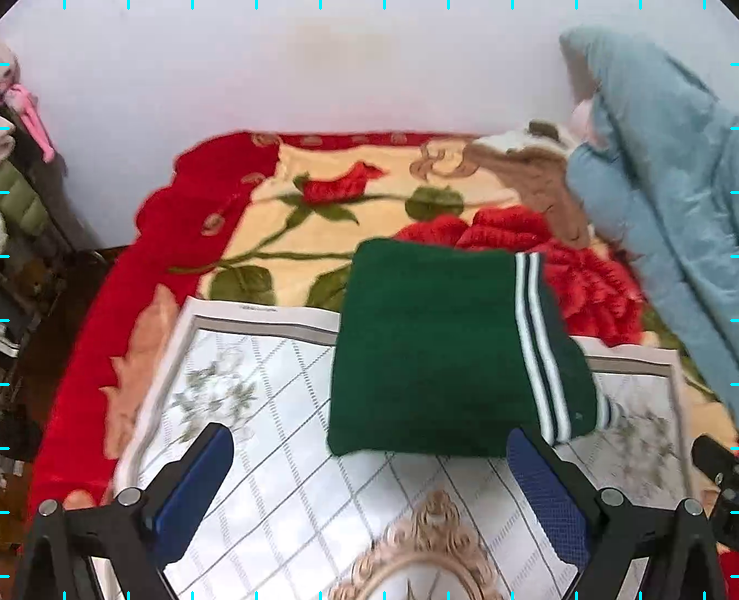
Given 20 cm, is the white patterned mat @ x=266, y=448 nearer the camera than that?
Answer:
no
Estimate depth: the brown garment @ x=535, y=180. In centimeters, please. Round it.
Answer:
Close to 62 cm.
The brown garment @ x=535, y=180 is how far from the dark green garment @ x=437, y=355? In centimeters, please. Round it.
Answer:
Somewhere around 49 cm.
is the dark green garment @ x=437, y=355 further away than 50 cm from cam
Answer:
no
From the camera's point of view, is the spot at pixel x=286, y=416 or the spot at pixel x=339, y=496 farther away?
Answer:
The spot at pixel x=286, y=416 is farther.
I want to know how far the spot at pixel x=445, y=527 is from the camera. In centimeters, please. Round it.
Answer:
The camera is 30 cm from the spot at pixel x=445, y=527.
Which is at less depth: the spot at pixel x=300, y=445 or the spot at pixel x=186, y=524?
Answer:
The spot at pixel x=186, y=524 is closer.
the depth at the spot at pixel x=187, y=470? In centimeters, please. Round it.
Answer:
Roughly 8 cm from the viewpoint.
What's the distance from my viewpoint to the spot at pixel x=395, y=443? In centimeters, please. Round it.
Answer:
Somewhere near 33 cm.
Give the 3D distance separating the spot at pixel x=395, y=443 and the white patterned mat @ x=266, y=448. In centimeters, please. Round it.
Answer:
The distance is about 16 cm.
